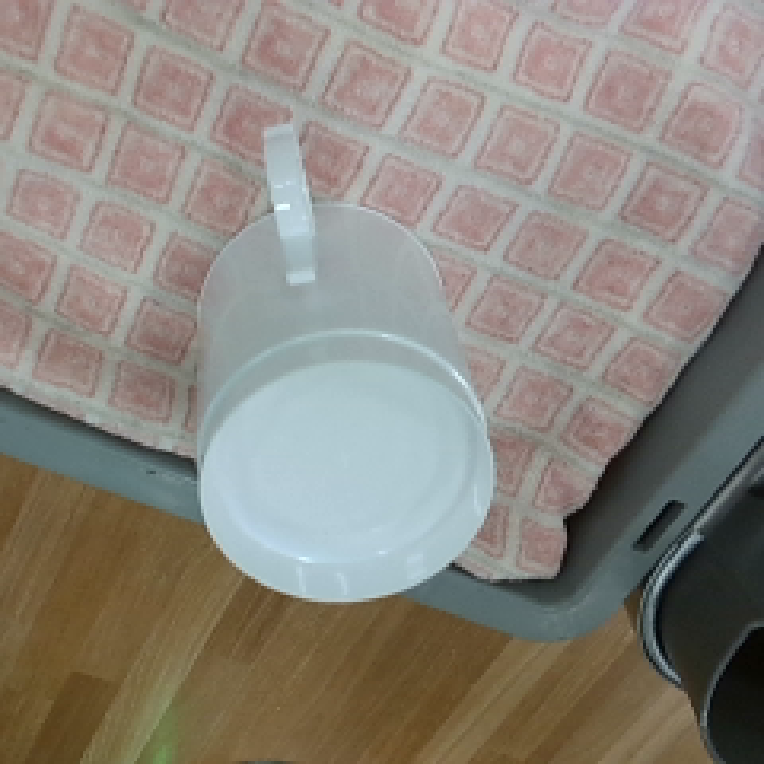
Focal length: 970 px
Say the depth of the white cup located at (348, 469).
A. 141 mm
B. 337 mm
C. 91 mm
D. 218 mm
D.
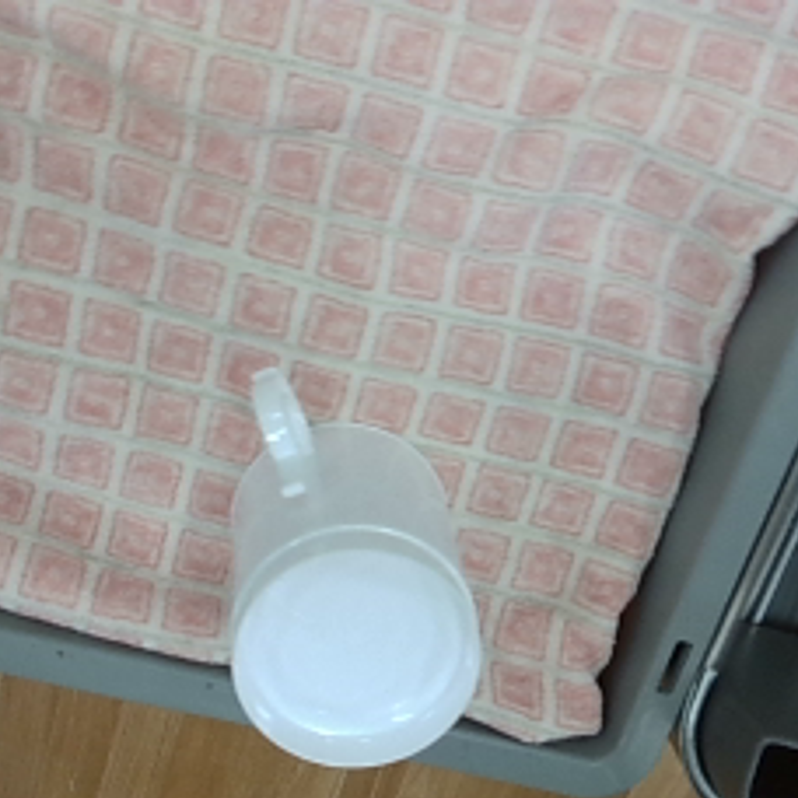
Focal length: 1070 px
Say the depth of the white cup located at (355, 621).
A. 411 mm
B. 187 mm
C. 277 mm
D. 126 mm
C.
